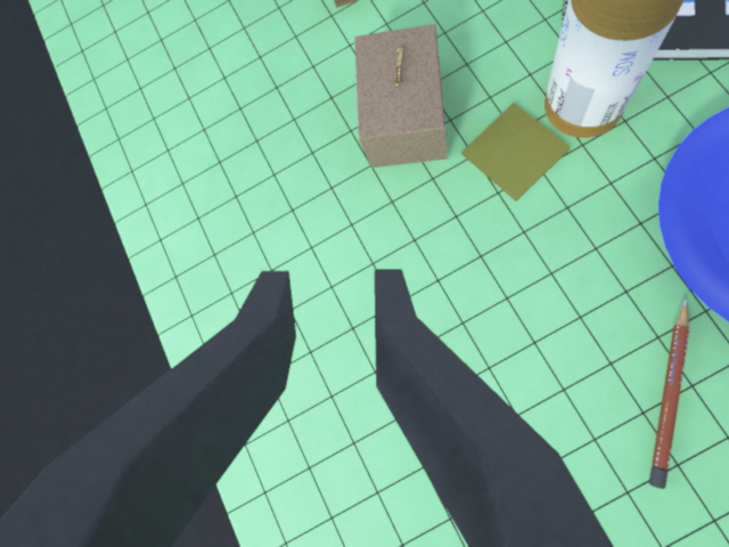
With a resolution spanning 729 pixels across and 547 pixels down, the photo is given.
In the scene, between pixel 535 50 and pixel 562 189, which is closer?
pixel 562 189

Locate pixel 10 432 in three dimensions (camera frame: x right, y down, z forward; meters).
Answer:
(-0.970, 0.438, 1.440)

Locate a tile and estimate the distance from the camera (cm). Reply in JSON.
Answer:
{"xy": [515, 150], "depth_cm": 33.5}

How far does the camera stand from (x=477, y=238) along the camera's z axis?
0.329 m

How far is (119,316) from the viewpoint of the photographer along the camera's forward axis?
1.454m

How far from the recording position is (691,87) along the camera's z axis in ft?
1.059

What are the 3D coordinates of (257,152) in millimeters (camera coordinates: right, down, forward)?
(-78, -90, 379)

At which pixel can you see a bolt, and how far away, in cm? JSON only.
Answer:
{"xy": [398, 78], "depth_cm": 31.6}

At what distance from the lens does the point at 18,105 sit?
67.42 inches

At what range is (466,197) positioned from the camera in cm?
33.8

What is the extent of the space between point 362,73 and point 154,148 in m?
0.180

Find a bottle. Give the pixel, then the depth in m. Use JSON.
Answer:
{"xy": [603, 60], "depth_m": 0.255}

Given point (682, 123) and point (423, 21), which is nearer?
point (682, 123)

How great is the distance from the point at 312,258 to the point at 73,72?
273 mm

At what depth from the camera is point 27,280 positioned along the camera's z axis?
5.068 feet

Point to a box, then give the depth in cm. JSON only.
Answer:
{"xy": [404, 107], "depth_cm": 31.5}

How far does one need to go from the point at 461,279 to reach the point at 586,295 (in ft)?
0.255

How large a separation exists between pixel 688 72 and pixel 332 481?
1.166 ft

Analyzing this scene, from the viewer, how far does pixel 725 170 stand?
0.301m

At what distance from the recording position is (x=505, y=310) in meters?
0.315

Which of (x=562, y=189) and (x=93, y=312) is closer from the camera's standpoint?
(x=562, y=189)

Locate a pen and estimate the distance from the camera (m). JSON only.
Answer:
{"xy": [670, 400], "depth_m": 0.276}
